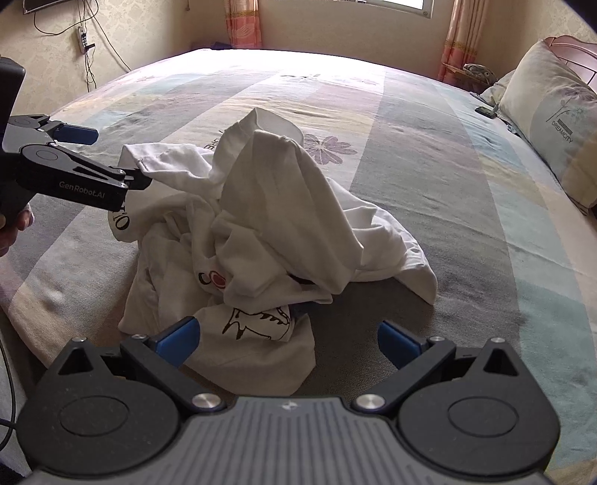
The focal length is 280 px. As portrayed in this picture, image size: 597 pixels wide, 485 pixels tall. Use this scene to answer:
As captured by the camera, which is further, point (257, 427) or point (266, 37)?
point (266, 37)

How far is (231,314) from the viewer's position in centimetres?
17.5

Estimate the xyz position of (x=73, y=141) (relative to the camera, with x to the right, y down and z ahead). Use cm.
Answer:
(-23.9, -12.8, 21.8)

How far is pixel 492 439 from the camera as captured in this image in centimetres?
3.6

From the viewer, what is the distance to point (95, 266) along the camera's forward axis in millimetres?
258

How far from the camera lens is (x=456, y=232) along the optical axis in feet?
1.010

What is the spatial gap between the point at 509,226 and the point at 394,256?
0.267m

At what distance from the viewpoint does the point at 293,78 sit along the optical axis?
2.400ft

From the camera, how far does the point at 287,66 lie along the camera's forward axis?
86.0cm

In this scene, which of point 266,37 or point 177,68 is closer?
point 177,68

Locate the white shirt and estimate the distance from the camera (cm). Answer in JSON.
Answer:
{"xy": [261, 224], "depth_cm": 17.4}

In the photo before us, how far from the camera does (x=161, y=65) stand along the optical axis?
41.32 inches

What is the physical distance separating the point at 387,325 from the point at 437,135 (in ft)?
1.840

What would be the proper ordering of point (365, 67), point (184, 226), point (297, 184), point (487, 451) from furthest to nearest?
1. point (365, 67)
2. point (184, 226)
3. point (297, 184)
4. point (487, 451)

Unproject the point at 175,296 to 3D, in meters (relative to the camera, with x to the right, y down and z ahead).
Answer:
(-0.078, 0.027, 0.177)

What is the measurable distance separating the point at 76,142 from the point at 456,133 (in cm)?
73.9

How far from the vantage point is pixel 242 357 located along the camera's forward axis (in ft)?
0.571

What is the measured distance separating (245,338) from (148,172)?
13.1 cm
